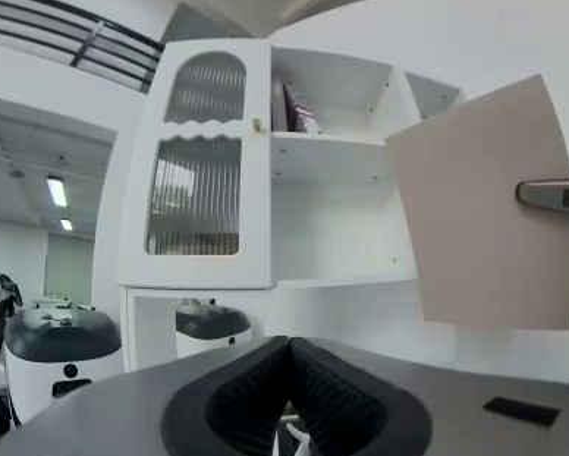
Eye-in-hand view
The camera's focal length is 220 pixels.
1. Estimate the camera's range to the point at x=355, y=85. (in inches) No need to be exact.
26
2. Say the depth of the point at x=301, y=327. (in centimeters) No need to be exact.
118
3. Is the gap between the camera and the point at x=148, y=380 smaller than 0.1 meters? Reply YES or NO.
YES
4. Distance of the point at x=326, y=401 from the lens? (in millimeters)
75
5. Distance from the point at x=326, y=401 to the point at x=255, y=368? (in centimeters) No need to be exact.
3
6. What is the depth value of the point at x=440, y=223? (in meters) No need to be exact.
0.28
